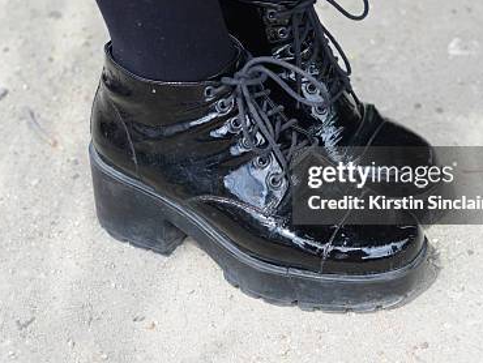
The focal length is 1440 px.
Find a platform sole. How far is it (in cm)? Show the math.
Pixel: (236, 264)
Opposite edges: (95, 201), (401, 303)
Size in pixels = sqrt((401 - 95)**2 + (303 - 201)**2) = 323 px
Physical size ~ 22.8 cm
Depth = focal length * physical size / size in pixels = 1440 * 22.8 / 323 = 101.6 cm
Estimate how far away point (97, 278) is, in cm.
105.1
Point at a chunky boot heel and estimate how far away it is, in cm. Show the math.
Pixel: (132, 214)
Opposite edges: (90, 169), (174, 248)
Size in pixels = sqrt((174 - 90)**2 + (248 - 169)**2) = 115 px
Physical size ~ 8.4 cm
Depth = focal length * physical size / size in pixels = 1440 * 8.4 / 115 = 105.2 cm
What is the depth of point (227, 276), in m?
1.032
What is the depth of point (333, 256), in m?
0.981
